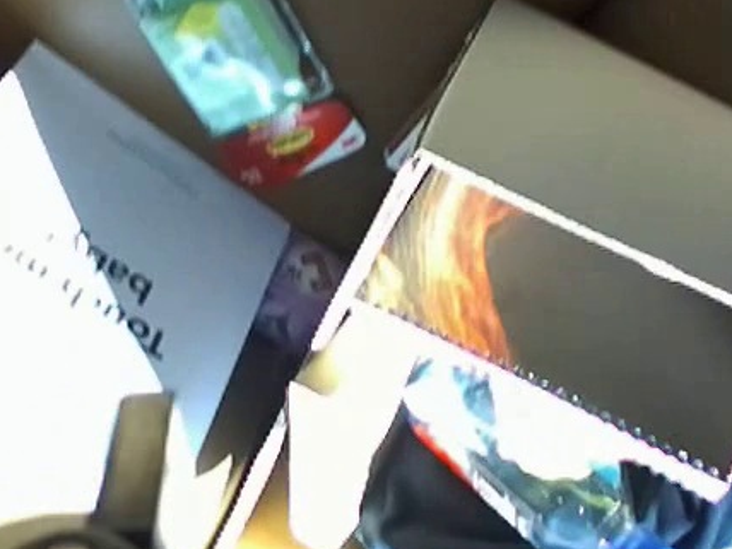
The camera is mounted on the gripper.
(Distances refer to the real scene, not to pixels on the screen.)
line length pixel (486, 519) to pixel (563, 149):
23 cm
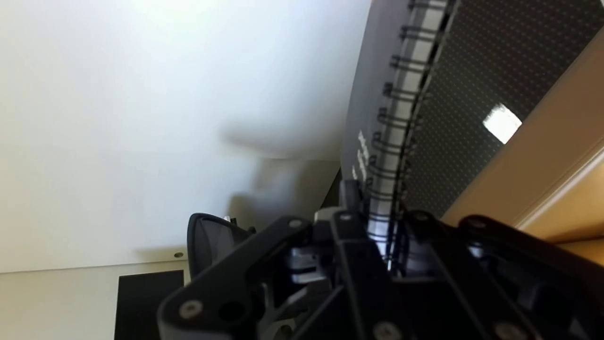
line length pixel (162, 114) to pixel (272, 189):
79 cm
